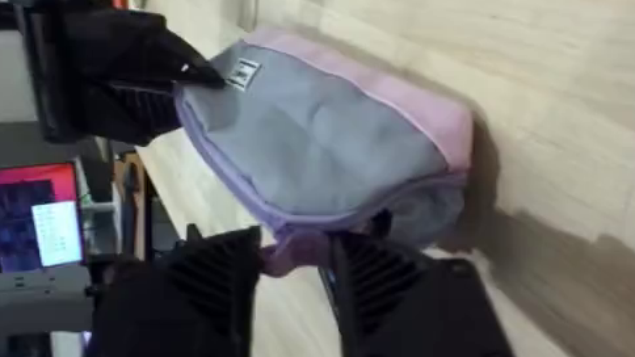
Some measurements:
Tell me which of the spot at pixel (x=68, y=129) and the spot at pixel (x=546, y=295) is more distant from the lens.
spot at pixel (x=68, y=129)
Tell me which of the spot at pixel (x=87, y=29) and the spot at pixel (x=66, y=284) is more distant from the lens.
spot at pixel (x=66, y=284)
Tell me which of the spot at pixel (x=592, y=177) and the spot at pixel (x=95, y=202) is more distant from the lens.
spot at pixel (x=95, y=202)
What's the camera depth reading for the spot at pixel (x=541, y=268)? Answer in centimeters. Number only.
20.5
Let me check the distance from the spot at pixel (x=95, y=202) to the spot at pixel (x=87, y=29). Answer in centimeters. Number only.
225.4
